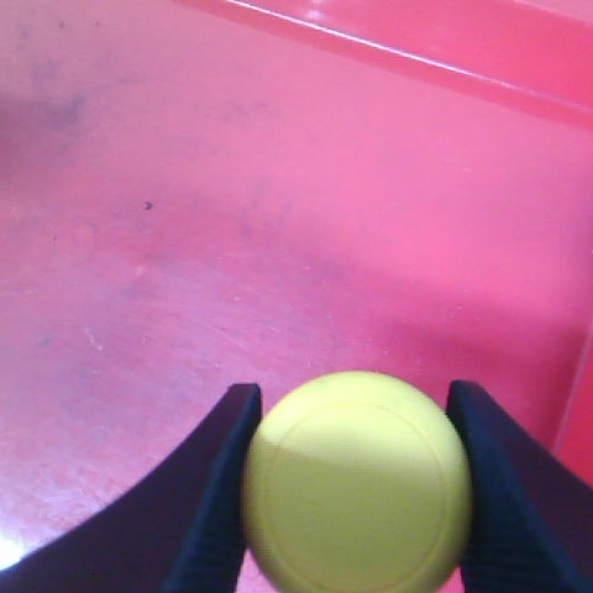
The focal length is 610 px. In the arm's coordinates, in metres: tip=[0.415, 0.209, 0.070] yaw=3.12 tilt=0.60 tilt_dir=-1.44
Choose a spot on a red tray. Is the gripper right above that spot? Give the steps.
Red tray: at (430, 192)
Going straight down, the gripper lands at: (353, 431)
Gap right in the picture ≈ 0.019 m
Gap up in the picture ≈ 0.080 m
Picture right, in the arm's axes = (cos(yaw), sin(yaw)) = (cos(3.12), sin(3.12)) = (-1.000, 0.022)
Picture up, in the arm's axes = (-sin(yaw), cos(yaw)) = (-0.022, -1.000)
Move = gap right × picture right + gap up × picture up = 0.019 × (-1.000, 0.022) + 0.080 × (-0.022, -1.000) = (-0.021, -0.080) m
Target = tip + move = (0.415, 0.209) + (-0.021, -0.080) = (0.394, 0.129) m
Distance to move = √((-0.021)² + (-0.080)²) = 0.083 m
Lined up (within 0.02 m)? 0.083 ≥ 0.02, so no
